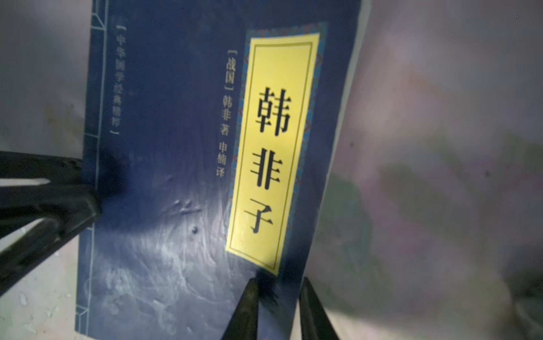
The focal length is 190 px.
Grasp planning: width of the yellow title label at pixel (281, 58)? (in centimeters) Round it.
Answer: 3 cm or so.
I want to know how far the yellow title label at pixel (281, 58) is from the camera. (in centimeters) Round it.
Answer: Around 7 cm.
